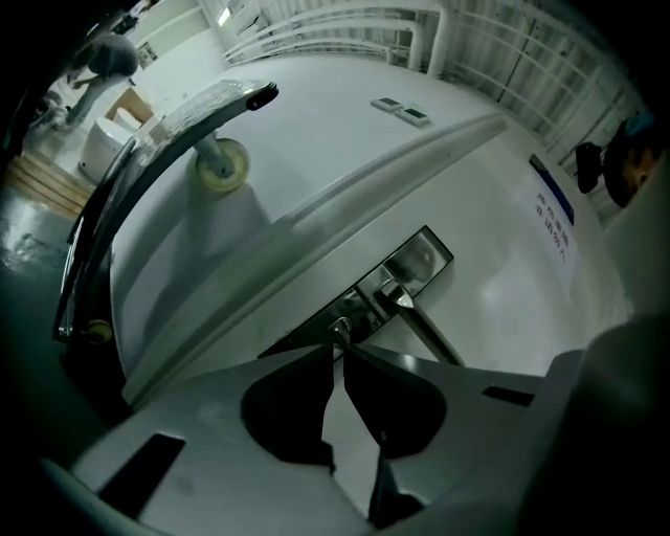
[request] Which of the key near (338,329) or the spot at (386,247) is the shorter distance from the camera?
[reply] key near (338,329)
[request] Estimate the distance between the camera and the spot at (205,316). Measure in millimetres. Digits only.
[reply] 227
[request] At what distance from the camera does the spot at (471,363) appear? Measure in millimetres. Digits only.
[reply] 176
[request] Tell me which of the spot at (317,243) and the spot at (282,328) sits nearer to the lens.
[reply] spot at (282,328)
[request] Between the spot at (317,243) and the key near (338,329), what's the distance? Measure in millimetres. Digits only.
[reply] 130
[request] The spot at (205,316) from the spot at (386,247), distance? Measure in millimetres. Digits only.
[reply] 327
